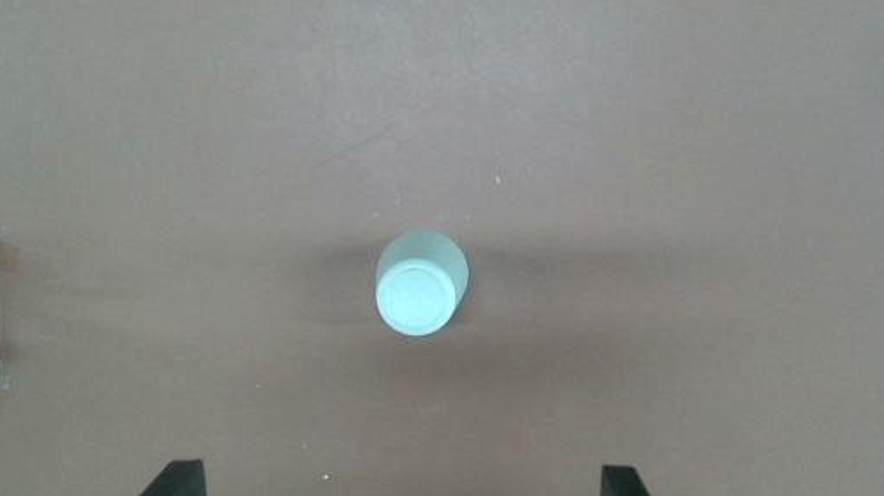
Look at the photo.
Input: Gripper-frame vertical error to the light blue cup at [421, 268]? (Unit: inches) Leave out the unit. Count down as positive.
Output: -0.1
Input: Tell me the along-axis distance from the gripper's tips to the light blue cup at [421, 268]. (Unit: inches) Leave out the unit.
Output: 12.2
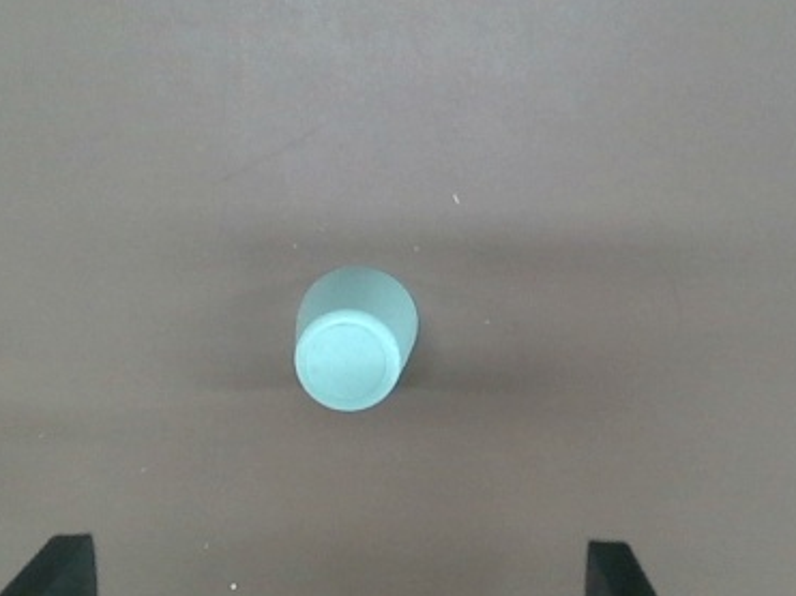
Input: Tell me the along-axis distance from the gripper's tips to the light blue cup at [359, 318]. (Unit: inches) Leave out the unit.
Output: 11.0
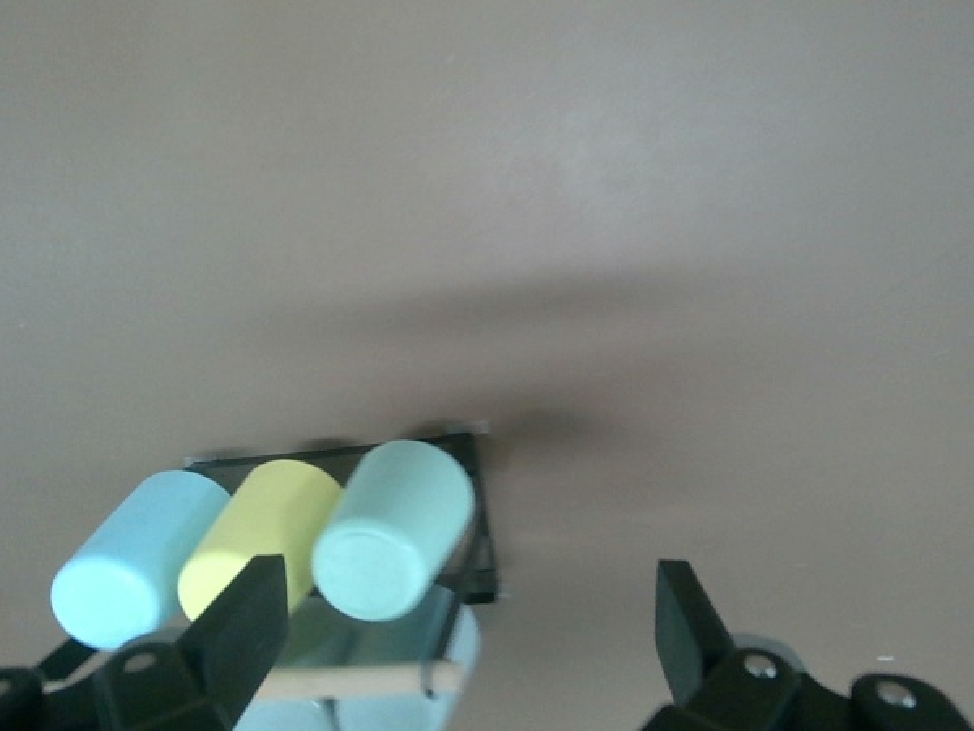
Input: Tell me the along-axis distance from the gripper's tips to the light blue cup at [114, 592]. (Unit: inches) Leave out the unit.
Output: 6.0
